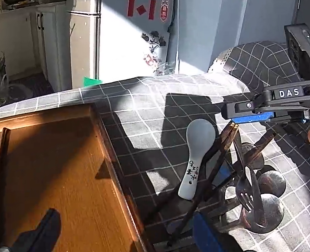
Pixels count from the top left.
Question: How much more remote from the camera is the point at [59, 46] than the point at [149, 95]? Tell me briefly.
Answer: Around 67.1 centimeters deeper.

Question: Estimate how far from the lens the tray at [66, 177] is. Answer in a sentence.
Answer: The depth is 19.3 centimeters.

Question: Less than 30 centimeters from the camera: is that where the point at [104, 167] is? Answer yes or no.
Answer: Yes.

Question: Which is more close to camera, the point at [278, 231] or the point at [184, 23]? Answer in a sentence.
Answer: The point at [278, 231] is nearer.

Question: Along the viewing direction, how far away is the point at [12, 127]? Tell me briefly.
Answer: Around 23.8 centimeters.

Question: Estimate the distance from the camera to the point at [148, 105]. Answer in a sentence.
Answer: The point at [148, 105] sits about 35.0 centimeters away.

